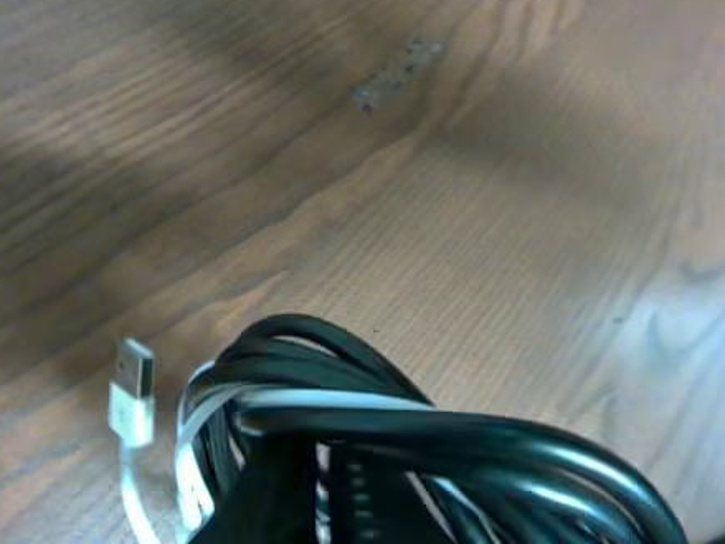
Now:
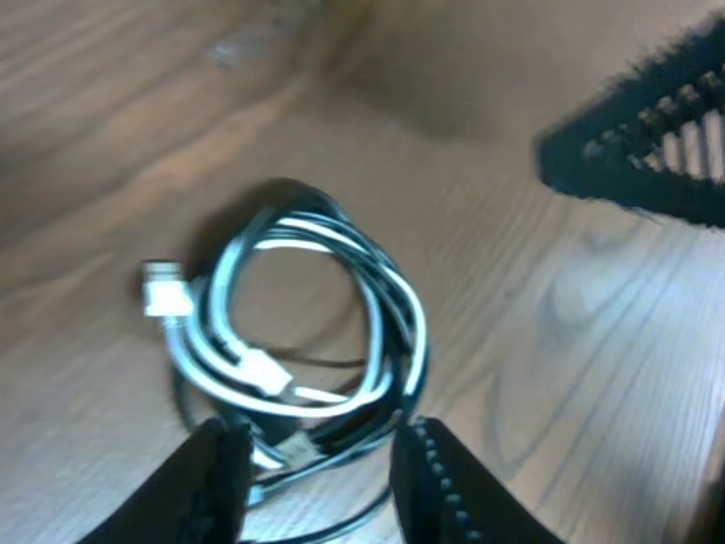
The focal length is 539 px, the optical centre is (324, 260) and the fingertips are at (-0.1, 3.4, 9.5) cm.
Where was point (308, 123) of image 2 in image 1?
[437, 158]
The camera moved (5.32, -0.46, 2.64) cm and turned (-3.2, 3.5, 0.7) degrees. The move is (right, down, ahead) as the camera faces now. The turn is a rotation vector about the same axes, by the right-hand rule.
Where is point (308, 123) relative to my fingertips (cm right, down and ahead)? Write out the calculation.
In image 1: (437, 158)
Lens distortion: small
Without the rotation = (437, 158) rotated by (3.2, -3.5, -0.7) degrees = (403, 127)
Parallax in x = 403 − 308 = 95 px
Pixels from centre = 403 − 324 = 79 px
Depth = (focal length × move right − pixels from centre × move ahead) / parallax = (539 × 5.32 − 79 × 2.64) / 95 = (2867.48 − 208.56) / 95 = 2658.92 / 95 = 28.0 cm
Right of the camera = (x − centre x) × depth / focal length = (308 − 324) × 28.0 / 539 = -0.8 cm
Down from the camera = (y − centre y) × depth / focal length = (123 − 260) × 28.0 / 539 = -7.1 cm
Offset = (right, down, depth) − fingertips = (-0.8, -7.1, 28.0) − (-0.1, 3.4, 9.5) = (-0.7, -10.5, 18.5) cm
Between the fingers? no
